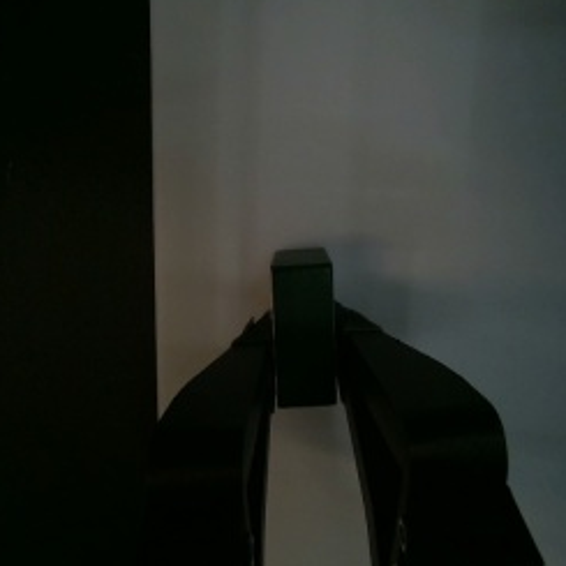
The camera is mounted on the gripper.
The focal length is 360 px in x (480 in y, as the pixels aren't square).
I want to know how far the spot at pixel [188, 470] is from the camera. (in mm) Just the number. 70
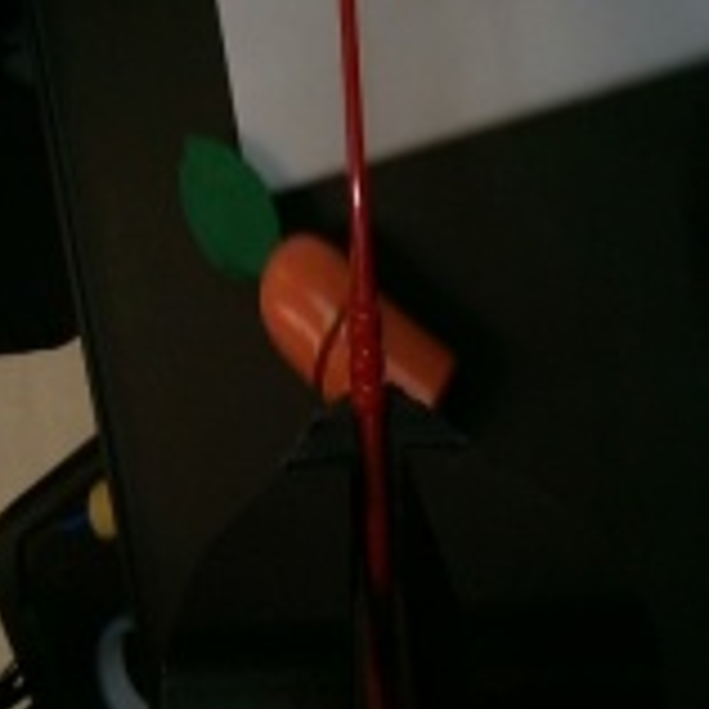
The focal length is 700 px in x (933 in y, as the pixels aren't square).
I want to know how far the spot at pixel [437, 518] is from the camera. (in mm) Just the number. 94
